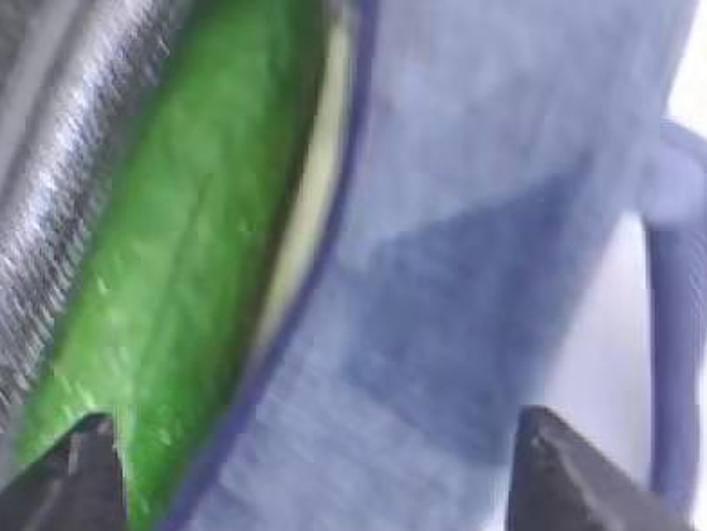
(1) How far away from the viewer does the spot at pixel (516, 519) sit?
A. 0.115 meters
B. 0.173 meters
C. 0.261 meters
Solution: A.
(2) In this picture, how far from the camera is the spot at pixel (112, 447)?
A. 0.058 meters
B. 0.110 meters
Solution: B.
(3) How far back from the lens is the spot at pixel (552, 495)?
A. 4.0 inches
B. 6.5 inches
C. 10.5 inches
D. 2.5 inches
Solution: A.
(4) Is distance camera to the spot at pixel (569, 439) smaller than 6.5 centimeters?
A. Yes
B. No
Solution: B.
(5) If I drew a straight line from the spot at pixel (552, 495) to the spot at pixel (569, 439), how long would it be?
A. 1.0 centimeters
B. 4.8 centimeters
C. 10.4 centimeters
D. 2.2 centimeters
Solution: A.
